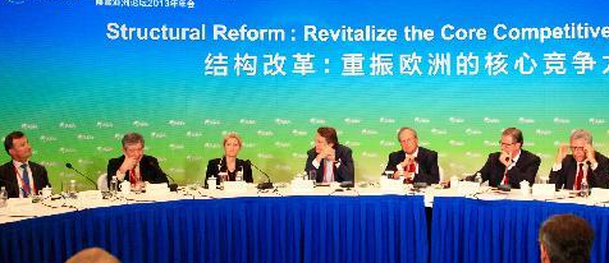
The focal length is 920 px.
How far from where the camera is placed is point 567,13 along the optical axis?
343 inches

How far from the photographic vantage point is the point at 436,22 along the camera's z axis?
911 centimetres

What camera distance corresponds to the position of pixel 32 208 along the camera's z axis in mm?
5981

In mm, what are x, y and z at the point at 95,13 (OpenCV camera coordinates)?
(-1902, -1080, 8612)

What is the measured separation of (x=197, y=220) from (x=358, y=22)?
3340 millimetres

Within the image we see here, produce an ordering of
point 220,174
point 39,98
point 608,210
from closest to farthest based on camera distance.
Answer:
point 608,210 < point 220,174 < point 39,98

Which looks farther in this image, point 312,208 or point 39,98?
point 39,98

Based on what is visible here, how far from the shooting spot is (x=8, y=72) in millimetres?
8288

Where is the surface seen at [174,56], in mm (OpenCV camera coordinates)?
(-1225, -709, 8880)

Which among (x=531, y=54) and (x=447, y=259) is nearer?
(x=447, y=259)

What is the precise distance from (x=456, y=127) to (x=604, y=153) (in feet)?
4.82

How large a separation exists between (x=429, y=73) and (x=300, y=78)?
1.29m

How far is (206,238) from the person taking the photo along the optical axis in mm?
6675

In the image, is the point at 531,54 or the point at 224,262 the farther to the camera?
the point at 531,54

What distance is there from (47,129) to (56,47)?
2.43 feet

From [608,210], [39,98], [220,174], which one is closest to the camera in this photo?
[608,210]

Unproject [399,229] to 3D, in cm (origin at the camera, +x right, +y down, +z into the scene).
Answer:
(70, 72, 677)

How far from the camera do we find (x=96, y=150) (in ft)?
28.4

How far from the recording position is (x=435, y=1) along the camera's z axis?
909 cm

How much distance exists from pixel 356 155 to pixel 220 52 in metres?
1.68

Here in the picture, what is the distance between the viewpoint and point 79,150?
860 centimetres

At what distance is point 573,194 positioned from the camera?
21.2 ft

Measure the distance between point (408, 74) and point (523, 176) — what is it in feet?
7.76
